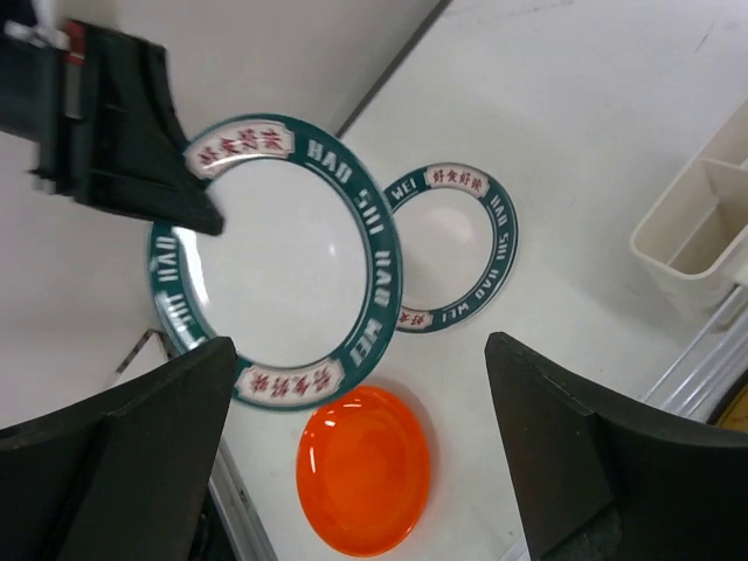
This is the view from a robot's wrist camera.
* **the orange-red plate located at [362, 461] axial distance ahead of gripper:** 7 cm
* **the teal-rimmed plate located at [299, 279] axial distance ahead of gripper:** 11 cm
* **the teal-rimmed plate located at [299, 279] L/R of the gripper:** left
